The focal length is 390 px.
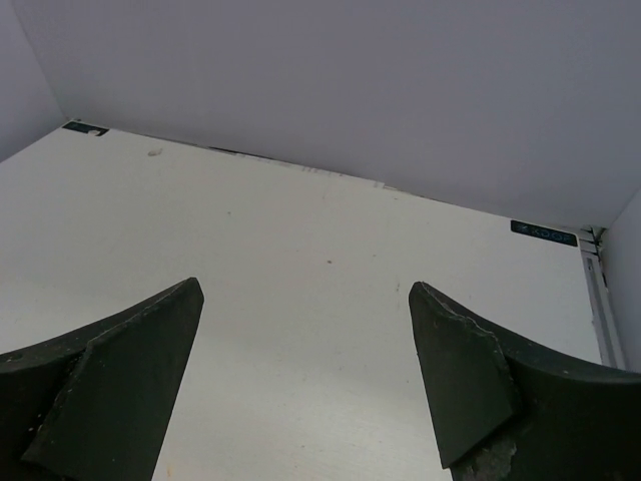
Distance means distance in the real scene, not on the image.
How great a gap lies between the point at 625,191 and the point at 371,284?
1.519 feet

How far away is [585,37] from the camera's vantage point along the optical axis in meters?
0.526

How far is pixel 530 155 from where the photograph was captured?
0.660 meters

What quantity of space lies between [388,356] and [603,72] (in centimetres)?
49.9

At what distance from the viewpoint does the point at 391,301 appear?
566 mm

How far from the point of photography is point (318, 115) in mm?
737

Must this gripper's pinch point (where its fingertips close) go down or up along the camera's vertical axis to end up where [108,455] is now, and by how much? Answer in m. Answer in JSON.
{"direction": "down", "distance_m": 0.030}

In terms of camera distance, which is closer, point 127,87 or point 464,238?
point 464,238

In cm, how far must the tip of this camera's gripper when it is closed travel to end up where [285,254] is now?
48.0

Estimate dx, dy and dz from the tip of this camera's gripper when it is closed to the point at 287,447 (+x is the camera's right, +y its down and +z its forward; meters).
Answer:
(-0.029, 0.202, 0.274)

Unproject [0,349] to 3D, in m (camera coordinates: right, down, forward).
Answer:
(-0.410, 0.132, 0.497)

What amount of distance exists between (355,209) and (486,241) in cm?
23.0

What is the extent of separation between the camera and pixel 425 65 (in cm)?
61.6

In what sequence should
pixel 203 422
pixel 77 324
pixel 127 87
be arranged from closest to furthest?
pixel 203 422
pixel 77 324
pixel 127 87

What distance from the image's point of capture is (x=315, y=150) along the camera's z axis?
2.600 ft

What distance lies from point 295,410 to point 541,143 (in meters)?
0.563

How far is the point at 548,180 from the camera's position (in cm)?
67.8

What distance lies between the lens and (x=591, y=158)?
0.630m

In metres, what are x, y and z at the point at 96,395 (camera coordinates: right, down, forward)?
(-0.047, 0.031, 0.081)

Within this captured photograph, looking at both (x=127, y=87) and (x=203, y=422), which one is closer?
(x=203, y=422)

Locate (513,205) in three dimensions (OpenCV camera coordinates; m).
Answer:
(0.362, -0.076, 0.733)

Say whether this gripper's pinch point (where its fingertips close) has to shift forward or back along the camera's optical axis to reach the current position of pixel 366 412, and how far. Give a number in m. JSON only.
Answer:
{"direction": "forward", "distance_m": 0.303}

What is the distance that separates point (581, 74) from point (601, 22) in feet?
0.218

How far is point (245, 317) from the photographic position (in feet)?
1.772

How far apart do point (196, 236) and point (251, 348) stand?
235 millimetres

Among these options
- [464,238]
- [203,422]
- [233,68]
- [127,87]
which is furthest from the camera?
[127,87]

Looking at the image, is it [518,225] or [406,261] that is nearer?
[406,261]
